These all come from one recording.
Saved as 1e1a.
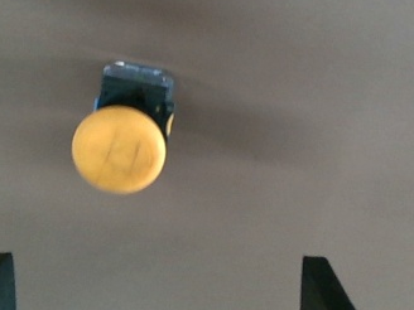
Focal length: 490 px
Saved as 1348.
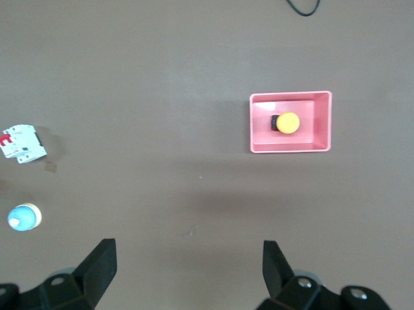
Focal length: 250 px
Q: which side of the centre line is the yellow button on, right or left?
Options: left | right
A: right
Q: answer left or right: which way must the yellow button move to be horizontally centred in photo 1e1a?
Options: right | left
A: right
